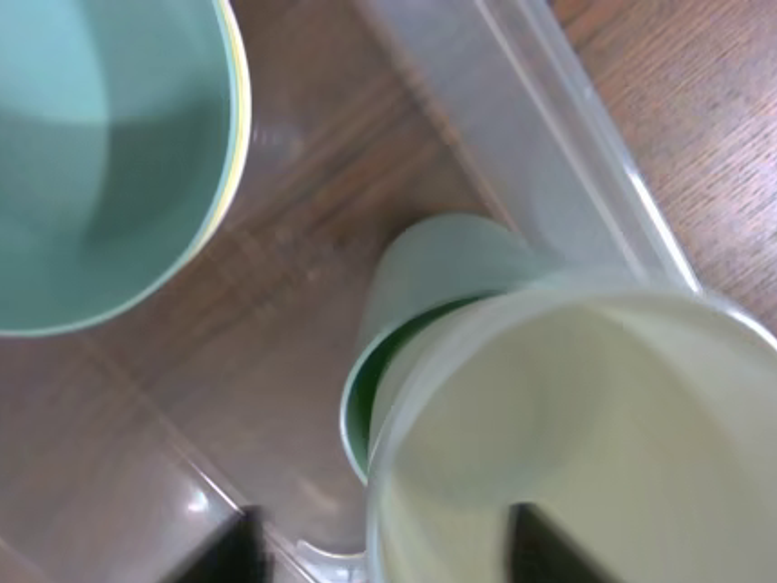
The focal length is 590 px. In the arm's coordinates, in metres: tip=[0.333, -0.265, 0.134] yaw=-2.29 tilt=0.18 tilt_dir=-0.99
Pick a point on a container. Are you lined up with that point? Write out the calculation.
Container: at (87, 442)
Where the gripper would land: (374, 314)
Offset right in the image: about -0.119 m
Offset up in the image: about -0.057 m
Image right, in the arm's axes = (cos(yaw), sin(yaw)) = (cos(-2.29), sin(-2.29)) = (-0.659, -0.752)
Image up, in the arm's axes = (-sin(yaw), cos(yaw)) = (0.752, -0.659)
Move = offset right * image right + offset up * image up = -0.119 * (-0.659, -0.752) + (-0.057) * (0.752, -0.659) = (0.036, 0.127) m
New position = tip + move = (0.333, -0.265) + (0.036, 0.127) = (0.369, -0.138) m
Length of the move = sqrt(0.036^2 + 0.127^2) = 0.132 m
Lined up (within 0.02 m)? 0.132 >= 0.02, so no
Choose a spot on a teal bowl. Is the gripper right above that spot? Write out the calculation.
Teal bowl: at (31, 124)
Where the gripper would land: (374, 314)
Offset right in the image: about -0.108 m
Offset up in the image: about 0.069 m
Image right, in the arm's axes = (cos(yaw), sin(yaw)) = (cos(-2.29), sin(-2.29)) = (-0.659, -0.752)
Image up, in the arm's axes = (-sin(yaw), cos(yaw)) = (0.752, -0.659)
Move = offset right * image right + offset up * image up = -0.108 * (-0.659, -0.752) + 0.069 * (0.752, -0.659) = (0.123, 0.036) m
New position = tip + move = (0.333, -0.265) + (0.123, 0.036) = (0.456, -0.229) m
Length of the move = sqrt(0.123^2 + 0.036^2) = 0.128 m
Lined up (within 0.02 m)? 0.128 >= 0.02, so no
